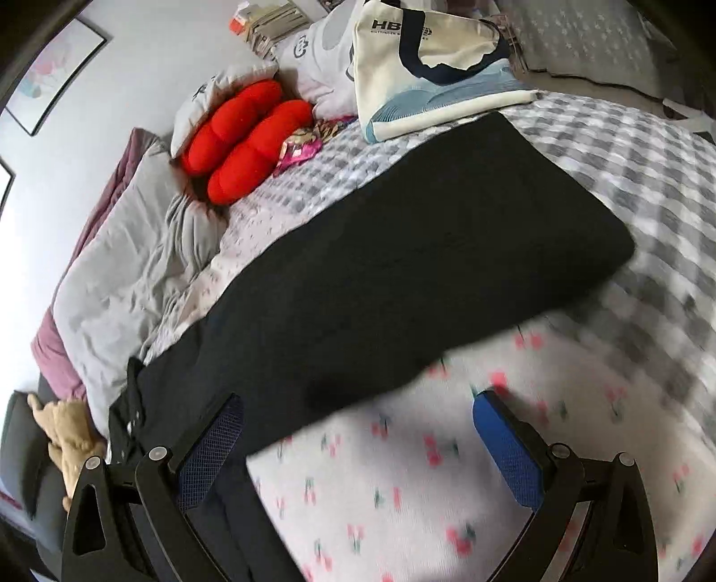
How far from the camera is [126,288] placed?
1.920 feet

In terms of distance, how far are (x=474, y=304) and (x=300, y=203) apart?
0.334 meters

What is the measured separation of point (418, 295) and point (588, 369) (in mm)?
92

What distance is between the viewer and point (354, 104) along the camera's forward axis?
42.6 centimetres

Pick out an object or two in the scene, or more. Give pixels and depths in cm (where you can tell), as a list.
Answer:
- beige plush toy [67, 448]
- grey duvet [134, 278]: 60.1 cm
- cherry-print sheet [448, 470]: 9.9 cm
- tote bag [425, 67]

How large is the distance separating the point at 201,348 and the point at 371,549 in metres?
0.278

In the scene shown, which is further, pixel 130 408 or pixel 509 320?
pixel 130 408

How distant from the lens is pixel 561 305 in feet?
0.336

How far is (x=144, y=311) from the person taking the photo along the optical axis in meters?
0.544

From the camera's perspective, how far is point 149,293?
54.5 centimetres

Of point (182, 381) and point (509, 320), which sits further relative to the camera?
point (182, 381)

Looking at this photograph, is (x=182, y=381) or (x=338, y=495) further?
(x=182, y=381)

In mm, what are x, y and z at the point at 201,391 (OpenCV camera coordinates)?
(-159, 81, 242)

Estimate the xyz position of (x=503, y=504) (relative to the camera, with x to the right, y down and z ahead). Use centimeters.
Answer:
(5.8, 7.6, 7.8)

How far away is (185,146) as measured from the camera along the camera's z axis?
0.523 m

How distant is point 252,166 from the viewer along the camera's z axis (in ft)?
1.797

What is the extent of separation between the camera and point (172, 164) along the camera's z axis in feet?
1.789

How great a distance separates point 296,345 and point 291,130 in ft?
1.887
